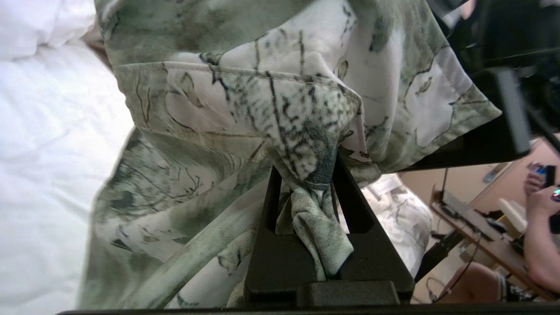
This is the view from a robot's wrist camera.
Q1. Need to know if the spot at [477, 204] is further from the camera than the spot at [421, 214]. (yes/no)
A1. Yes.

Q2. So which is further, the spot at [440, 251] or the spot at [75, 258]?
A2. The spot at [440, 251].

Q3. Range to the spot at [56, 110]? Report lengths in feet. Round it.
A3. 2 feet.

Q4. Determine whether the spot at [502, 256] or the spot at [427, 226] is closer to the camera.
A4. The spot at [502, 256].

Q5. Length of the straight line joining the spot at [75, 258] and the spot at [427, 226]? Report lengths in feet. Round it.
A5. 5 feet.

Q6. Estimate the distance that separates the spot at [440, 251] and the spot at [477, 204]. Report lengths in feet. Round it.
A6. 9 feet.

